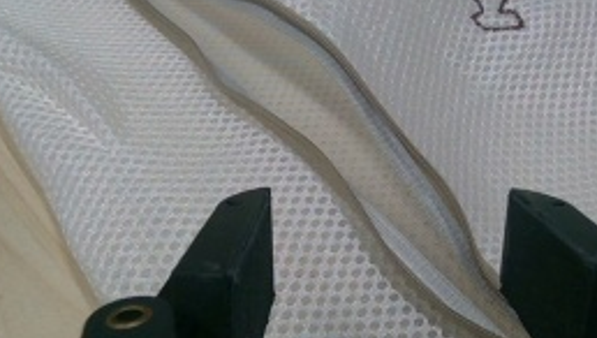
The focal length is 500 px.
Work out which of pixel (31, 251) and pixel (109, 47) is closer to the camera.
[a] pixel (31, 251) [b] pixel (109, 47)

[a]

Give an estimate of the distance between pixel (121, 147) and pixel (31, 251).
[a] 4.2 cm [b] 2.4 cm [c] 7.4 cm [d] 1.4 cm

[a]

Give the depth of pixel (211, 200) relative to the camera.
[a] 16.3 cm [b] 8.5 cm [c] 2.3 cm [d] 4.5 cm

[a]

